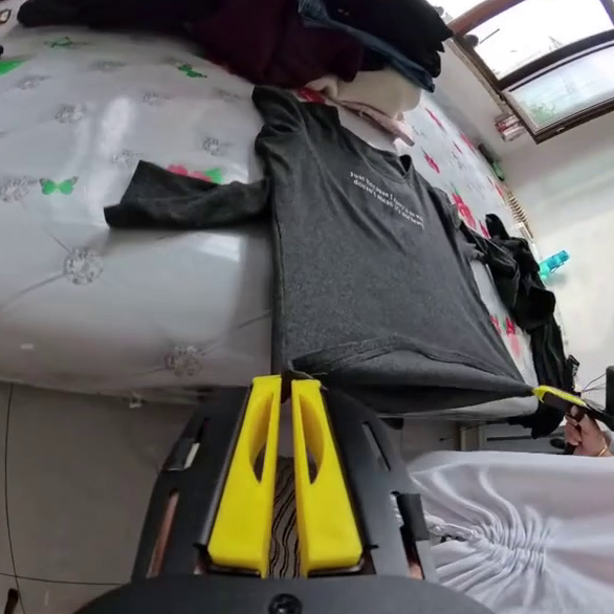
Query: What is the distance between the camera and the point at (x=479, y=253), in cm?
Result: 74.3 centimetres.
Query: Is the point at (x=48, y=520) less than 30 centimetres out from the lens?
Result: Nope.
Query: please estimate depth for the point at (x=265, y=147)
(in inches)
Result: 15.0 inches.
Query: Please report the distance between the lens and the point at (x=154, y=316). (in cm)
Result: 22.8 centimetres.
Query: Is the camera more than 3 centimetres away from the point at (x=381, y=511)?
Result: Yep.
